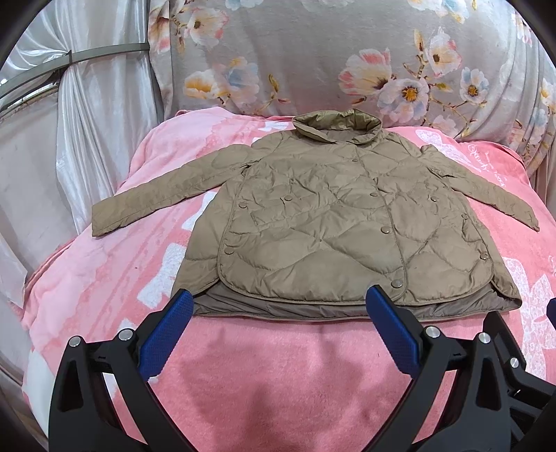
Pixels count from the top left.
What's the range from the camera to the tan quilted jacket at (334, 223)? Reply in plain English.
Somewhere near 28.4 centimeters.
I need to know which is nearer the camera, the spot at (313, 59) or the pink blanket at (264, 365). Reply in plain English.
It looks like the pink blanket is nearer.
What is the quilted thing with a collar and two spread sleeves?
It is a jacket laid out flat.
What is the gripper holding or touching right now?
Nothing that can be seen
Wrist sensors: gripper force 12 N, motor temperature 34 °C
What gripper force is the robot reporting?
The gripper force is 12 N.
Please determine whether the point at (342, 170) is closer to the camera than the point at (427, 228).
No.
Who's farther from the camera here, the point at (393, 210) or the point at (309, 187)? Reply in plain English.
Looks like the point at (309, 187).
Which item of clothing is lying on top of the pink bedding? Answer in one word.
Jacket
